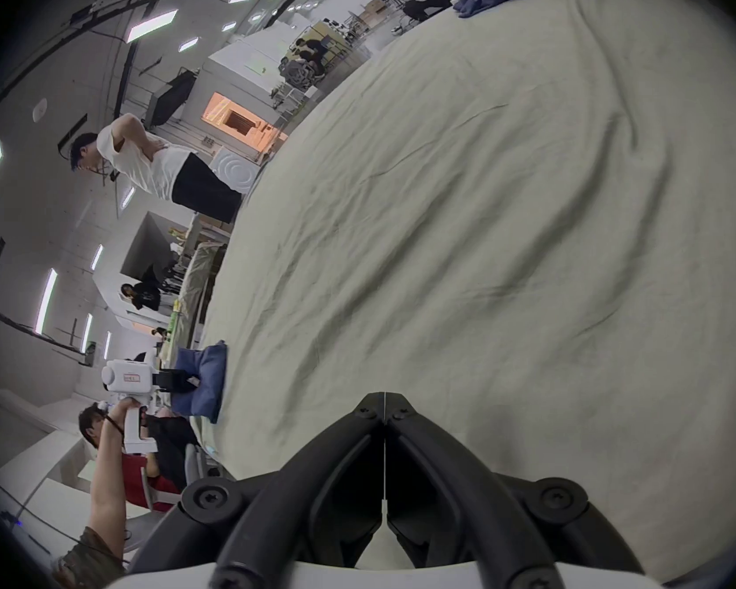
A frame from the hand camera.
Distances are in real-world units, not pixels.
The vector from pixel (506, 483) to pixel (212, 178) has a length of 1.604 m.
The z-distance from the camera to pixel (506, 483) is 0.054 m.
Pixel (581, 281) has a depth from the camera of 0.094 m.
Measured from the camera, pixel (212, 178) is 1.152 m away.
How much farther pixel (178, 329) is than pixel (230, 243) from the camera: 0.370 m.
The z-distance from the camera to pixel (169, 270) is 4.852 m.
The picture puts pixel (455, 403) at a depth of 0.124 m.
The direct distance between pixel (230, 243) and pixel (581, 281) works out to 1.113 m.
